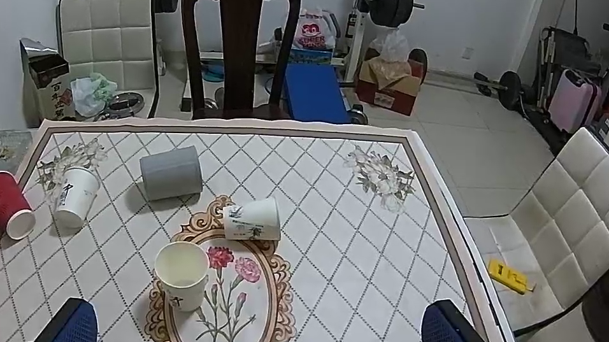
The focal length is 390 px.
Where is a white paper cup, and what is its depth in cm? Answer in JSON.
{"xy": [252, 221], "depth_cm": 59.2}
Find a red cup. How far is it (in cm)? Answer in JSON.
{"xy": [0, 195], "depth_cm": 56.3}
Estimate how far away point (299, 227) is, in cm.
65.8
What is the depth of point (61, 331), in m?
0.095
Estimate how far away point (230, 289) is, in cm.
56.2
